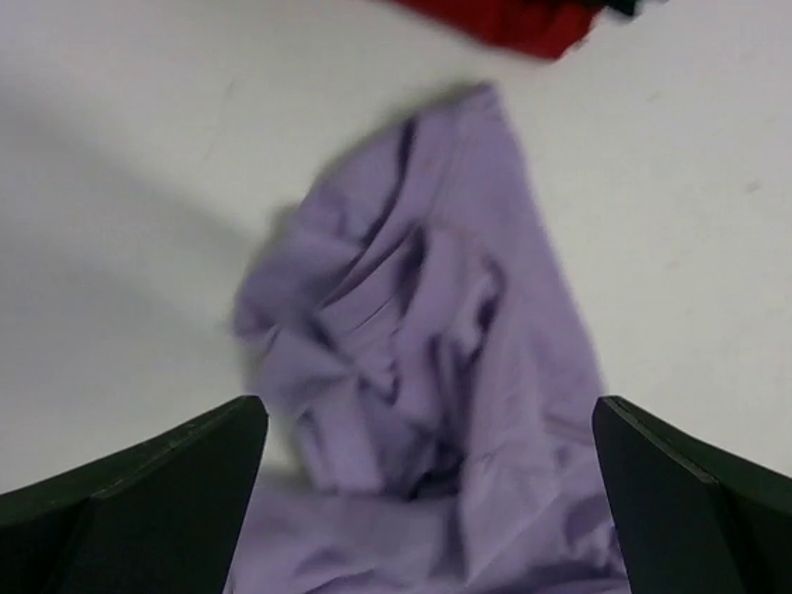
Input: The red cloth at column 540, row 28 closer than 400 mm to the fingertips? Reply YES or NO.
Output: YES
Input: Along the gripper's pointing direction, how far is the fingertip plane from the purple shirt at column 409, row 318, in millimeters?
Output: 95 mm
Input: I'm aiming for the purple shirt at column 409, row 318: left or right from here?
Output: left
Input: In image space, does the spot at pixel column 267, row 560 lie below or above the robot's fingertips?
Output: below
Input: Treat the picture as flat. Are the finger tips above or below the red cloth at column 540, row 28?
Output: below
